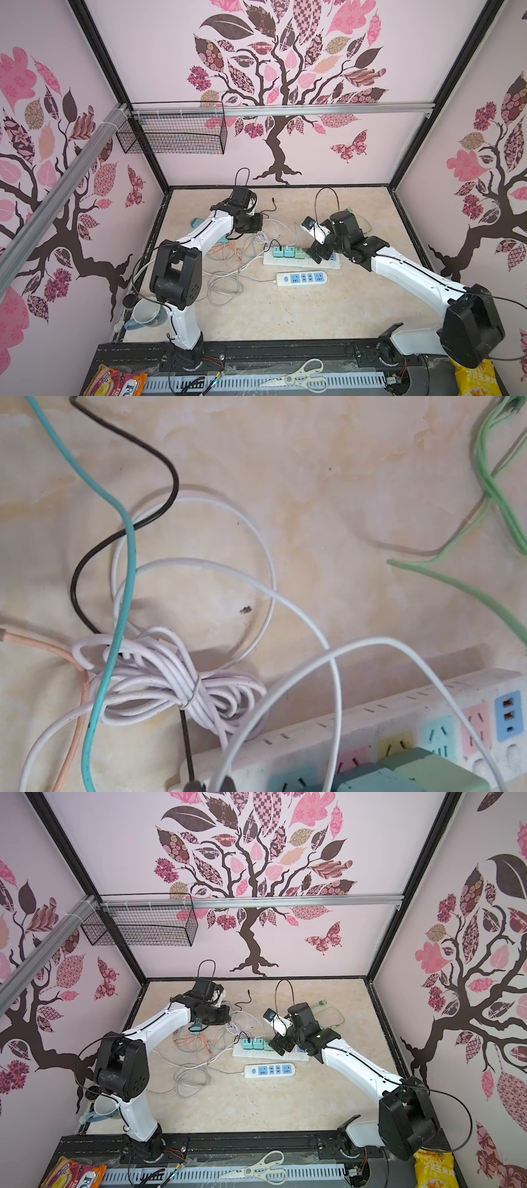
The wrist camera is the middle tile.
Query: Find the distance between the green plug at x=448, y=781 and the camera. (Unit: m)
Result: 0.211 m
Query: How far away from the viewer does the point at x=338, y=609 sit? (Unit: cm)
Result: 26.6 cm
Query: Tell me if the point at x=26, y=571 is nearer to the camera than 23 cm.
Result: yes
